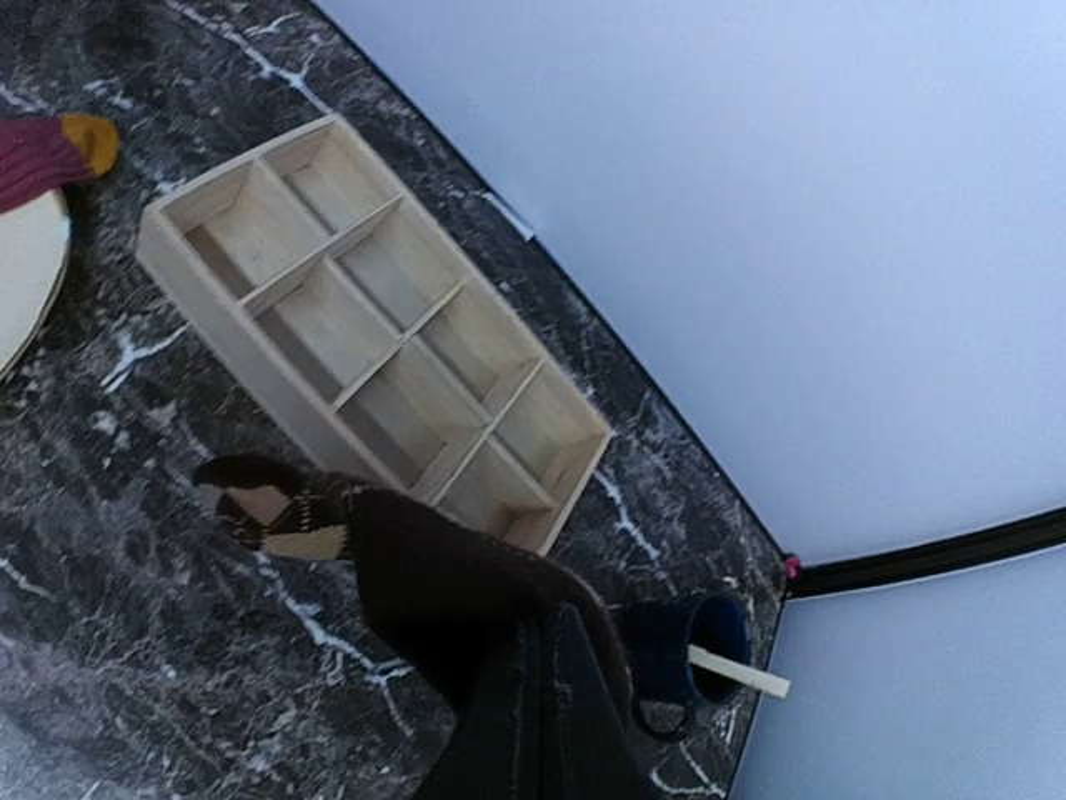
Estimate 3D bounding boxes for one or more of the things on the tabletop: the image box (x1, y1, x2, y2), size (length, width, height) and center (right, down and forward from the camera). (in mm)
wooden compartment box: [138, 115, 611, 553]; [307, 161, 55]; [-91, -31, 345] mm

